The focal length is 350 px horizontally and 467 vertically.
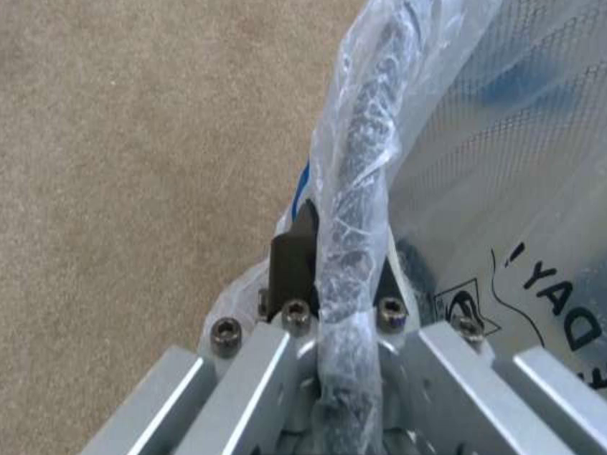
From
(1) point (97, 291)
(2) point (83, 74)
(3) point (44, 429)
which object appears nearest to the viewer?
(3) point (44, 429)

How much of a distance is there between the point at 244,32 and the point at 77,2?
0.197m

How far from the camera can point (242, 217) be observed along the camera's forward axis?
0.373 meters

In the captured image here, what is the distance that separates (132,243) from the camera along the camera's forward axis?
13.17 inches

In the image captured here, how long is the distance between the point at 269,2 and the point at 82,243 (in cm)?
33.0

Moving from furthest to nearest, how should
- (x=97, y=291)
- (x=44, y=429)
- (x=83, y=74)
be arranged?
(x=83, y=74) > (x=97, y=291) > (x=44, y=429)

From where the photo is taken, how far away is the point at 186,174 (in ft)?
1.213

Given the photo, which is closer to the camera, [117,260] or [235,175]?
[117,260]

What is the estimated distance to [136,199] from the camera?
348 millimetres

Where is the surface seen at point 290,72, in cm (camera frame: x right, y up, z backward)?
(-1.7, 14.9, -44.7)

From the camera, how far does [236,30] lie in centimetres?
44.4

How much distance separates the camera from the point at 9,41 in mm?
360

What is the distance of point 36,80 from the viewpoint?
0.355 meters

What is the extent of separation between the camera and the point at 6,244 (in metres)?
0.303

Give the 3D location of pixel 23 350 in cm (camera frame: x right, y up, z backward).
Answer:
(-24.0, -7.9, -28.4)

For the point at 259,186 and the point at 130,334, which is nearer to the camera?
the point at 130,334

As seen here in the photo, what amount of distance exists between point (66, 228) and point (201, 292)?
5.41 inches

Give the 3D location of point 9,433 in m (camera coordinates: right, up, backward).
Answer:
(-0.237, -0.125, -0.265)

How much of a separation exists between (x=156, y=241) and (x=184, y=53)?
18.4 centimetres

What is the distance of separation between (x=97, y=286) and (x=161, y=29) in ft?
0.803

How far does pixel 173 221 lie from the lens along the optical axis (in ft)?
1.154

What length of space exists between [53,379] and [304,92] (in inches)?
13.79

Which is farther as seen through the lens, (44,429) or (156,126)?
(156,126)
